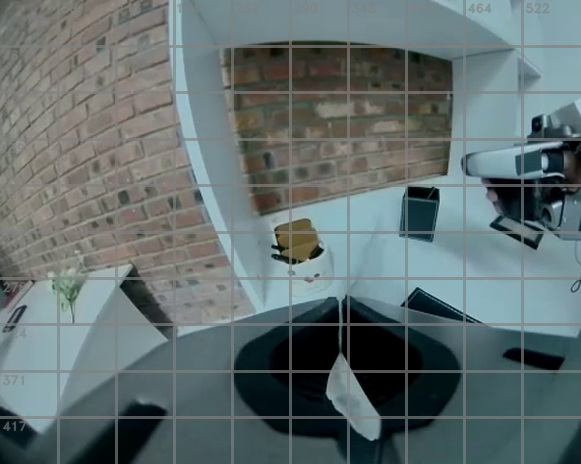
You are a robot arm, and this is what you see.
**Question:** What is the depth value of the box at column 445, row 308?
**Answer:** 16.2 centimetres.

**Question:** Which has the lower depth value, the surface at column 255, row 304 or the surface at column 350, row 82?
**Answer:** The surface at column 255, row 304.

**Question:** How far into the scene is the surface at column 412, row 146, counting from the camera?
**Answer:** 50.9 centimetres.

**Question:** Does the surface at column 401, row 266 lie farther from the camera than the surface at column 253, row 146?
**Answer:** No.

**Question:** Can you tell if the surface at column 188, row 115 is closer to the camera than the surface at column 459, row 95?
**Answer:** Yes.

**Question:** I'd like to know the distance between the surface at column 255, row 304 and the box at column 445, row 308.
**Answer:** 29.7 centimetres.

